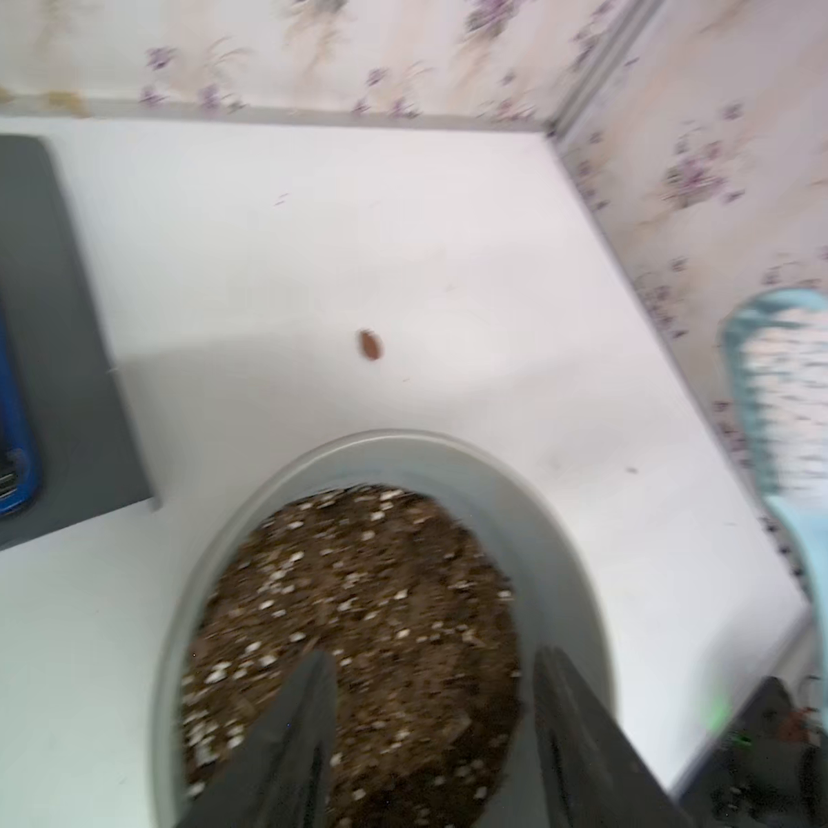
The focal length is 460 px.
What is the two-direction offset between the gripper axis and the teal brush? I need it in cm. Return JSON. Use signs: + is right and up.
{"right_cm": 11.6, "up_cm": 3.2}

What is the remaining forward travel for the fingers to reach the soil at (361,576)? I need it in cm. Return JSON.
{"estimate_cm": 12.6}

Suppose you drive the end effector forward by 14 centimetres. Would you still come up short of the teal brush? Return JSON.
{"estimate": false}

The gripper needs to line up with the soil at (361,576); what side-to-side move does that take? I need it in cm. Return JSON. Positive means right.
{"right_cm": -4.2}

